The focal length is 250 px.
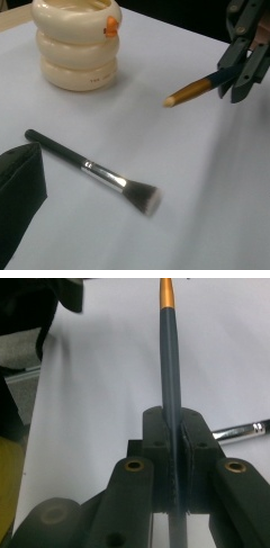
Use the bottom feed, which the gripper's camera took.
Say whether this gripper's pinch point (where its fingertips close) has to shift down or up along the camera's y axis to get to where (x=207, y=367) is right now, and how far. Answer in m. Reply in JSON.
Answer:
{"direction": "up", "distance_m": 0.058}

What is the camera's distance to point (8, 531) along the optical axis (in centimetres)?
26.7

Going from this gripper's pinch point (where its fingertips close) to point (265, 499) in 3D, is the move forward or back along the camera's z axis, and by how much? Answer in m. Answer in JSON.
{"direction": "back", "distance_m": 0.057}

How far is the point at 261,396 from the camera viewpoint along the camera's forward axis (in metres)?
0.236

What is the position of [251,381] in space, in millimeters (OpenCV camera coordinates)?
(123, -33, 250)

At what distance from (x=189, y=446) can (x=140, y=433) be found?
158 mm

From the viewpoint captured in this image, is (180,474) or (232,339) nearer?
(180,474)

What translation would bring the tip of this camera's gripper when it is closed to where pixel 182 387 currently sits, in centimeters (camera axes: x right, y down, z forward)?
(3.7, -3.4, 15.0)

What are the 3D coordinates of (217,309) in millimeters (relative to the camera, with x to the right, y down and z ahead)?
(119, -150, 343)

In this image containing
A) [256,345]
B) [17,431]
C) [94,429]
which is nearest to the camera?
[94,429]

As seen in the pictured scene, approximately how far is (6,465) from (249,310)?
0.388 m

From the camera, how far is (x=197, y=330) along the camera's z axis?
32.0 cm

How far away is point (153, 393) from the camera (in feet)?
0.867

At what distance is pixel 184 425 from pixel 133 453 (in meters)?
0.022

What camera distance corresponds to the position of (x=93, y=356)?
12.77 inches

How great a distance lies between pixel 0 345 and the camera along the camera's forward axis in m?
1.687

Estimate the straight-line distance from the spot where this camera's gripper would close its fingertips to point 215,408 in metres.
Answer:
0.141

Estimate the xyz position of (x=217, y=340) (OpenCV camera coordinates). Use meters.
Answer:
(0.104, -0.091, 0.300)

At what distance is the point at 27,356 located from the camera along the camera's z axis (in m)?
1.544

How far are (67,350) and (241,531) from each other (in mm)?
334

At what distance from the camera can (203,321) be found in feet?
1.082

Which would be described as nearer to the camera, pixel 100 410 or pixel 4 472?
pixel 100 410

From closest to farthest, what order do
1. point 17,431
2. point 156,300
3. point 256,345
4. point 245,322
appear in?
point 256,345, point 245,322, point 156,300, point 17,431

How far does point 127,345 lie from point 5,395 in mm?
292

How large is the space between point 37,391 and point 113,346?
0.364 feet

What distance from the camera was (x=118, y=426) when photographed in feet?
0.806

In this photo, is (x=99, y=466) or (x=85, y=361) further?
(x=85, y=361)
